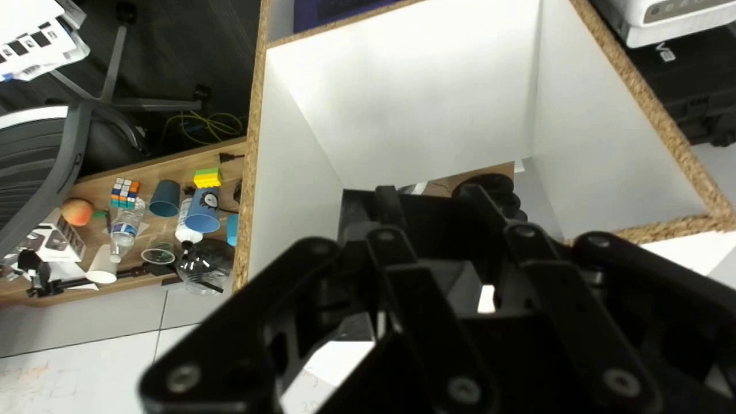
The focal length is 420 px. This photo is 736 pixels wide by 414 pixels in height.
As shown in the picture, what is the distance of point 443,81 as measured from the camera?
494 mm

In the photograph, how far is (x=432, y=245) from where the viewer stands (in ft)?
0.491

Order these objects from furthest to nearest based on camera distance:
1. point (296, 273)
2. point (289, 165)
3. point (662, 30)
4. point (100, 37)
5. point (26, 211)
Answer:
point (100, 37) > point (662, 30) > point (26, 211) > point (289, 165) > point (296, 273)

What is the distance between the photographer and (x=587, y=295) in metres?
0.089

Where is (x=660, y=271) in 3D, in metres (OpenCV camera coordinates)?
(0.074, 0.016, 0.107)

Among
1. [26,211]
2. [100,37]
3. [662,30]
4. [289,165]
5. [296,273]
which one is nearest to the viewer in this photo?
[296,273]

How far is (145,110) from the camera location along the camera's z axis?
1.621 m

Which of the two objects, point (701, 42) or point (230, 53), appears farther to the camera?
point (230, 53)

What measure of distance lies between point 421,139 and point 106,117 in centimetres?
113.0

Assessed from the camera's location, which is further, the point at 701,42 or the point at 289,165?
the point at 701,42

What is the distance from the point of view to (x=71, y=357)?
1586 mm

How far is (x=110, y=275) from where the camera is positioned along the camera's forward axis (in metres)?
1.335

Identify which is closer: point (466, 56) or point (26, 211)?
point (466, 56)

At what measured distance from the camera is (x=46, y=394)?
60.62 inches

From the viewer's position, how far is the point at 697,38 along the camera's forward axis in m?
1.276

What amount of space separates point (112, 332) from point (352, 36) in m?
1.632

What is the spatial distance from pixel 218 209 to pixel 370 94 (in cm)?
84.5

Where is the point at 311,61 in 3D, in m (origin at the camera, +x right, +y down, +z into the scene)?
(-0.064, -0.162, 0.465)

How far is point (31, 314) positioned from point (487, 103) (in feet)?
6.677

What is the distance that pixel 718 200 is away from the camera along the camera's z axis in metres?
0.256

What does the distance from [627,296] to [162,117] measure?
196.3cm

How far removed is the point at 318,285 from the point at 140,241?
1.448 meters

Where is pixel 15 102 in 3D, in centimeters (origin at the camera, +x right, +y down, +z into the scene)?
(-138.7, -41.6, 165.2)
